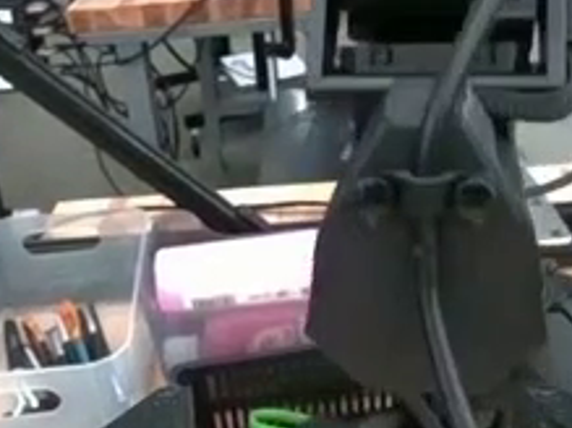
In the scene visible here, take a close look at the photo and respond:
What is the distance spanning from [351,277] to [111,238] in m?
0.421

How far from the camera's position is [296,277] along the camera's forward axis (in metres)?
0.516

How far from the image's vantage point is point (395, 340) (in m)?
0.221

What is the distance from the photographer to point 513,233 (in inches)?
8.16

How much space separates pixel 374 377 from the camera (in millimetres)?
227

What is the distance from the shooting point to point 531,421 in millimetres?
98

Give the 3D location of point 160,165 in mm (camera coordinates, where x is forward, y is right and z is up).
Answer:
(613, -89, 34)

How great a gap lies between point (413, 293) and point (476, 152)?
3.8cm

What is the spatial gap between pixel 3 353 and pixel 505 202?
0.476 m

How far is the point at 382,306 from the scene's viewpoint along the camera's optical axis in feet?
0.716

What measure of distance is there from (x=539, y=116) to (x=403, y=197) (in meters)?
0.068

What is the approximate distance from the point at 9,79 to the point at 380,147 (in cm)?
45.8

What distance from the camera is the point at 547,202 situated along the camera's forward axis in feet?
2.303

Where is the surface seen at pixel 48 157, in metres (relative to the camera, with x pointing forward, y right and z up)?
(2.907, -0.803, 0.186)

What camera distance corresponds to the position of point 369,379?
0.748ft

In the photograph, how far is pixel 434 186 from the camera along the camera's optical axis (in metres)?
0.204

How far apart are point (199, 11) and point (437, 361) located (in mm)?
1446

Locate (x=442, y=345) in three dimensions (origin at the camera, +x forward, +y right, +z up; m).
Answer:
(0.216, 0.040, -0.034)
